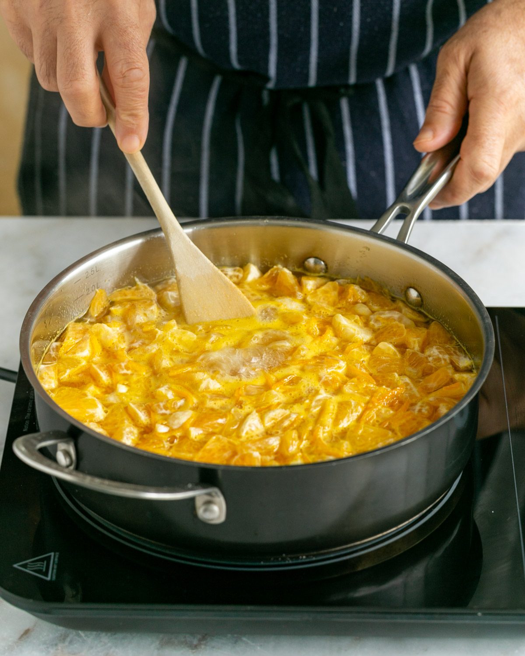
* **the bubbling marmalade or the pan handle @ (81, 479) nearer camera:** the pan handle
* **the bubbling marmalade long side:** 10.5 inches
* **the pan handle @ (81, 479) measured length:** 4.3 inches
